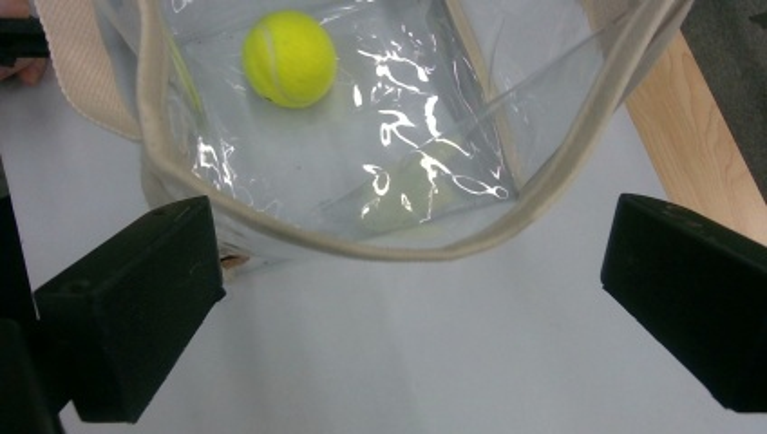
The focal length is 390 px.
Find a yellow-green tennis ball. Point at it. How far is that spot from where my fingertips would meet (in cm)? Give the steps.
Where the fingertips would meet: pixel (413, 239), depth ≈ 11.2 cm
Yellow-green tennis ball: pixel (288, 49), depth ≈ 26.9 cm
Ahead = object depth - fingertip depth = 26.9 - 11.2 = 15.7 cm
Right of the fingertips ≈ -7.3 cm
Down from the fingertips ≈ -12.1 cm
Total distance = sqrt(ahead^2 + right^2 + down^2) = sqrt(15.7^2 + (-7.3)^2 + (-12.1)^2) = 21.1 cm
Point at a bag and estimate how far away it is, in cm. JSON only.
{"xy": [406, 172], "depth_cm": 31.9}
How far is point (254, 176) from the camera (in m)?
0.31
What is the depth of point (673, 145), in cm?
34.0
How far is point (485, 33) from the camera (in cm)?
33.9
